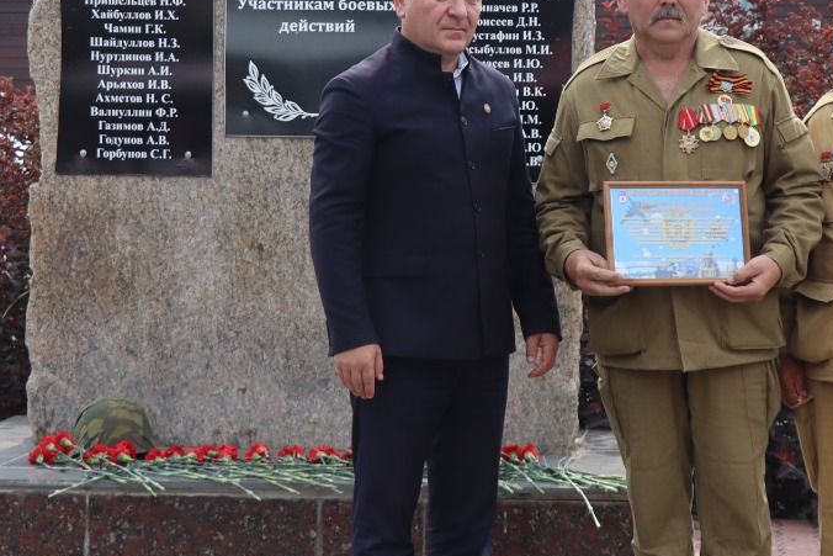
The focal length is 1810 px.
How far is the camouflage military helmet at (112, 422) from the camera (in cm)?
634.0
